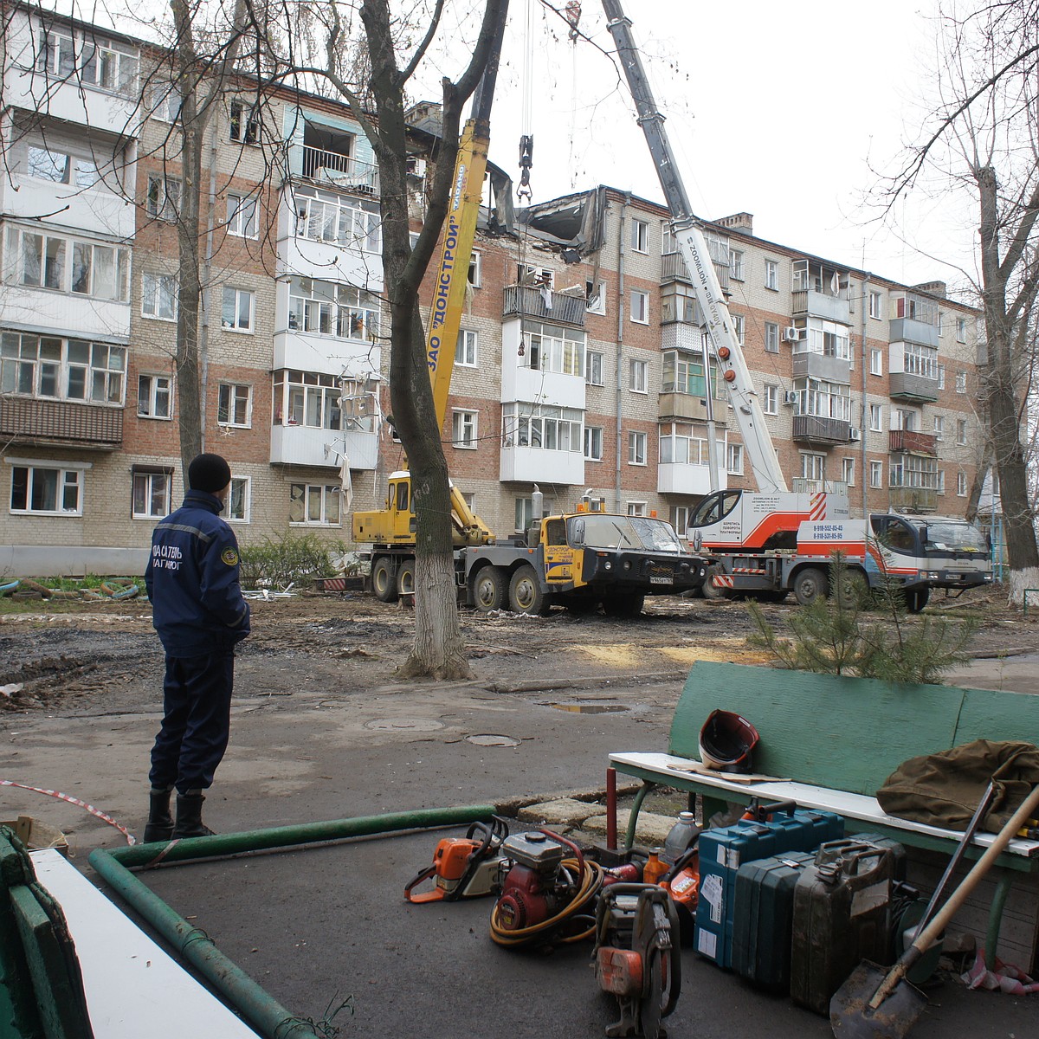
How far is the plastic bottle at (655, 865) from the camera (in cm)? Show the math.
Endpoints: (660, 847), (649, 883)
True size ≈ 15.0 cm
Size in pixels = √((660 − 649)² + (883 − 847)²) = 38 px
Focal length ≈ 970 px
Distance = focal length × true size / size in pixels = 970 × 15.0 / 38 = 382.9 cm
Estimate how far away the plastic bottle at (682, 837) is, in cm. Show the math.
Endpoints: (693, 813), (666, 862)
True size ≈ 23.5 cm
Size in pixels = √((693 − 666)² + (862 − 813)²) = 56 px
Distance = focal length × true size / size in pixels = 970 × 23.5 / 56 = 407.1 cm
